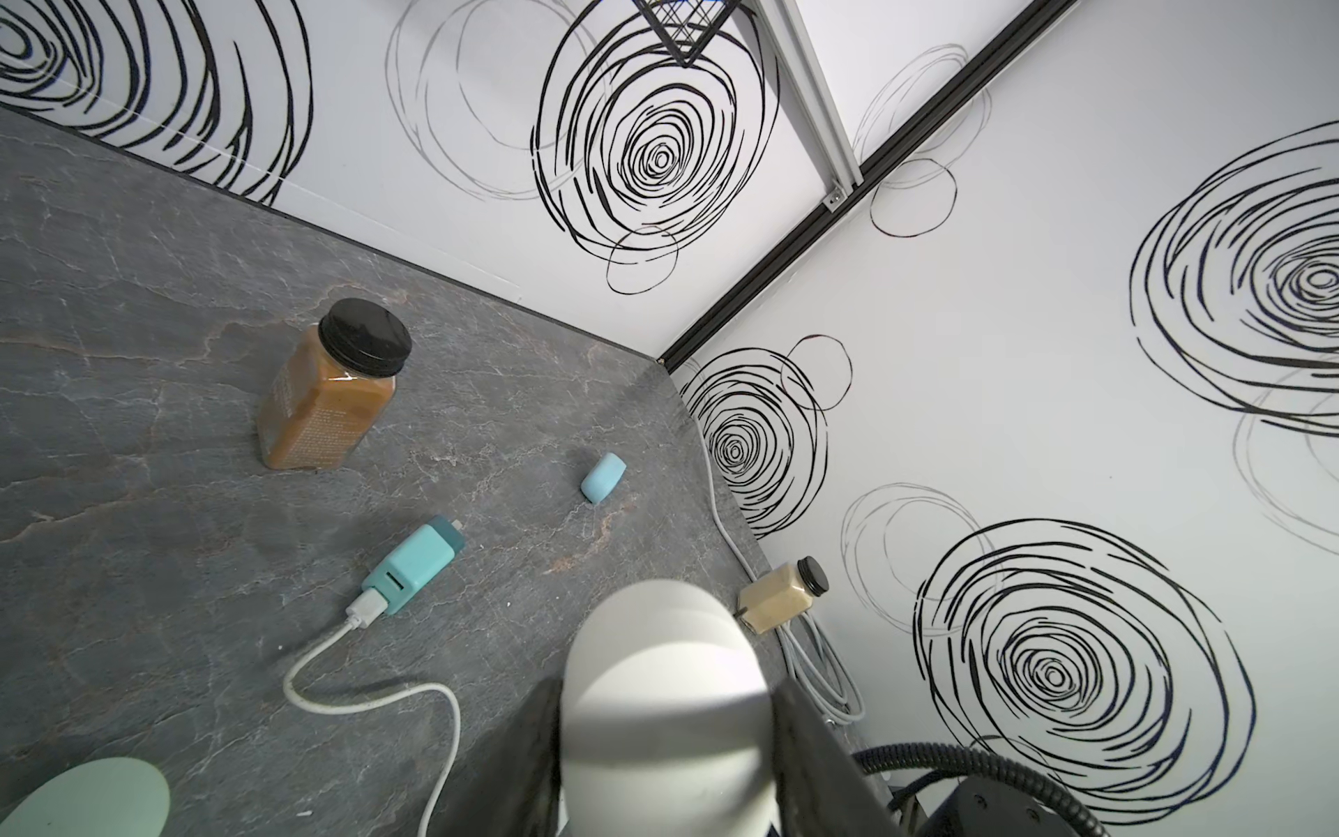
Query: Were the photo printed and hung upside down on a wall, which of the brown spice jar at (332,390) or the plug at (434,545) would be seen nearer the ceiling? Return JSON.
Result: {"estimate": "the plug"}
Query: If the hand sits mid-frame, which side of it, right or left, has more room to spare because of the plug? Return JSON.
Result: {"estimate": "right"}
